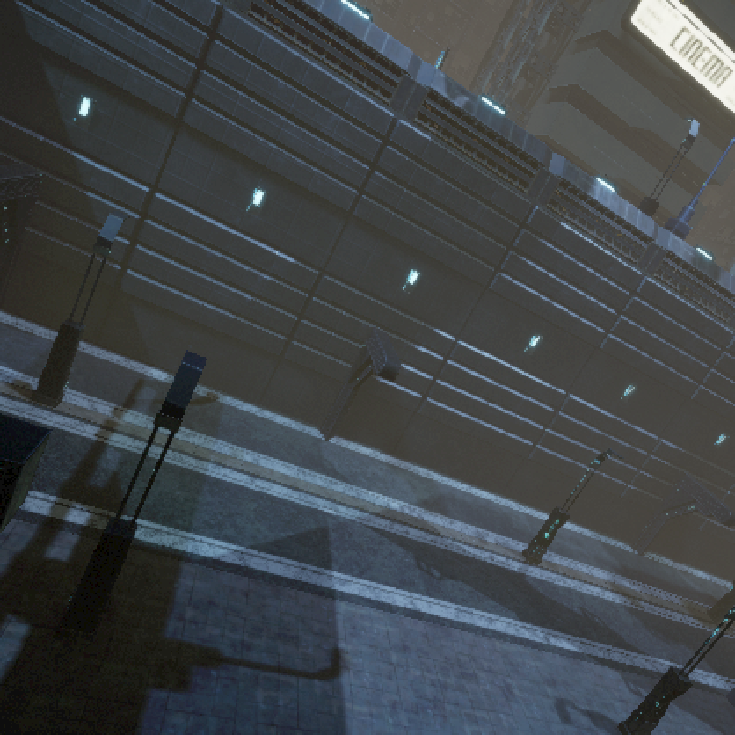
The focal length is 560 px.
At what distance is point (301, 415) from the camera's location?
925 inches

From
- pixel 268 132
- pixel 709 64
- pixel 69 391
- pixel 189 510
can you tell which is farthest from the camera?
pixel 709 64

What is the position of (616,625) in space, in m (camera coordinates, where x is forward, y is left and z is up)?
(19.94, -9.49, -9.82)

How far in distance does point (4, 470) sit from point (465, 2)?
58421 mm

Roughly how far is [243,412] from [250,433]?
148cm

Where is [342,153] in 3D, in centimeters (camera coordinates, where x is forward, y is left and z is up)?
(1990, 74, 726)

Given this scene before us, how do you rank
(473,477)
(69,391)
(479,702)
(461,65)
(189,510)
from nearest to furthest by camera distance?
1. (479,702)
2. (189,510)
3. (69,391)
4. (473,477)
5. (461,65)

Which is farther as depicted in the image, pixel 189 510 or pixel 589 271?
pixel 589 271

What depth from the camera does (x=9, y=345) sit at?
19.1 m

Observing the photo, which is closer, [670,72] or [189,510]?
[189,510]

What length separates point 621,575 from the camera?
24197mm

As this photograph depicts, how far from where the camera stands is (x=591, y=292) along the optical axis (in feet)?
74.5

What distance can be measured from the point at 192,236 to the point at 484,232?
10.5 metres

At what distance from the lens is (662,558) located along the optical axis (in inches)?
1130

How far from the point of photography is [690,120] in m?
24.3

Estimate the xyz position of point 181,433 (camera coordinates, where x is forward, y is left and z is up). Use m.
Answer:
(18.80, 5.78, -2.15)

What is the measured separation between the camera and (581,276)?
22404mm

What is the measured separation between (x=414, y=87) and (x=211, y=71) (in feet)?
21.3

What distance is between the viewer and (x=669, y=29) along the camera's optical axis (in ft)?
97.2

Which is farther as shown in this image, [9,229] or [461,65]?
[461,65]

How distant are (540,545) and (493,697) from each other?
8272mm

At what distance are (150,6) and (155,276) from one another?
801 cm

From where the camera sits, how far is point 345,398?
22623 mm
